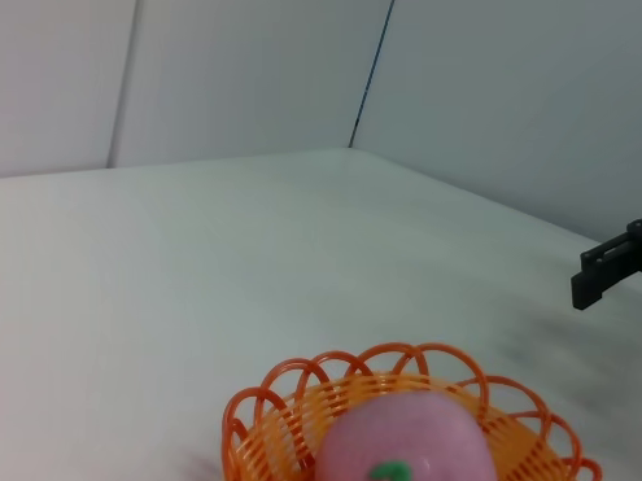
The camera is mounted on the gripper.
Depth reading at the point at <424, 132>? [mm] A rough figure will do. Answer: 865 mm
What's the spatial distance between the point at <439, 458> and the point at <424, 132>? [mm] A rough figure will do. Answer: 642 mm
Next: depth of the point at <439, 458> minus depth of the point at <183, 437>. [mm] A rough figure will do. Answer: -61 mm
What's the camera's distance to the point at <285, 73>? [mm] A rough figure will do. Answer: 746 mm
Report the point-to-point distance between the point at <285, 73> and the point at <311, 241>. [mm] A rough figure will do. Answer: 234 mm
